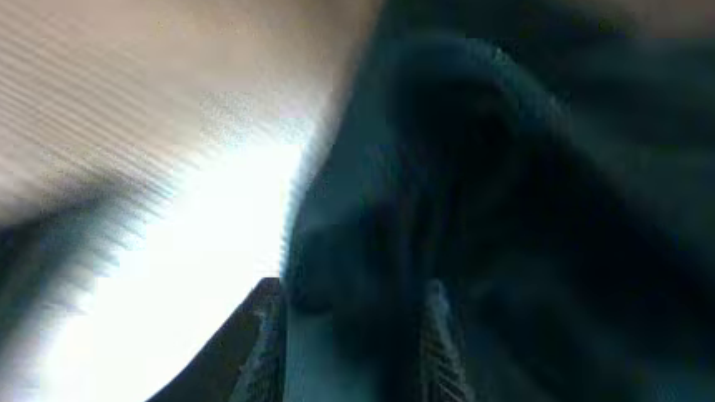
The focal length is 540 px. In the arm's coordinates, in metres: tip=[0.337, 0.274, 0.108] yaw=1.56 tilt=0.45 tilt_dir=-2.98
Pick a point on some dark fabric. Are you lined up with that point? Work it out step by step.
Dark fabric: pixel (631, 185)
Going straight down, the gripper lands at: (379, 217)
Error right in the picture ≈ 0.094 m
Error up in the picture ≈ 0.014 m
Picture right, in the arm's axes = (cos(yaw), sin(yaw)) = (cos(1.56), sin(1.56)) = (0.011, 1.000)
Picture up, in the arm's axes = (-sin(yaw), cos(yaw)) = (-1.000, 0.011)
Move = error right · picture right + error up · picture up = 0.094 · (0.011, 1.000) + 0.014 · (-1.000, 0.011) = (-0.013, 0.094) m
Goal = tip + move = (0.337, 0.274) + (-0.013, 0.094) = (0.324, 0.368) m
Length of the move = √((-0.013)² + 0.094²) = 0.095 m
Lined up (within 0.02 m)? 0.095 ≥ 0.02, so no
